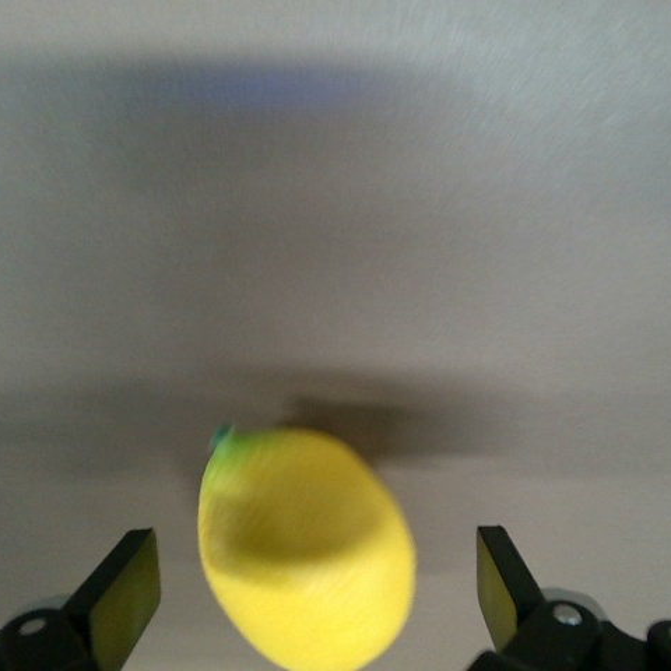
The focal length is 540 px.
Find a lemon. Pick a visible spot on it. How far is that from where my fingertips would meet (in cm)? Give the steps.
Where the fingertips would meet: pixel (318, 534), depth ≈ 16.4 cm
Lemon: pixel (309, 552), depth ≈ 14.5 cm
Ahead = object depth - fingertip depth = 14.5 - 16.4 = -1.9 cm
Right of the fingertips ≈ -0.1 cm
Down from the fingertips ≈ -0.2 cm
Distance = √(ahead² + right² + down²) = √((-1.9)² + (-0.1)² + (-0.2)²) = 1.9 cm
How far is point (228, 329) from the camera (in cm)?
16.5
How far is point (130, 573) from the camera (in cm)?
13.0
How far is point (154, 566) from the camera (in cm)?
14.7
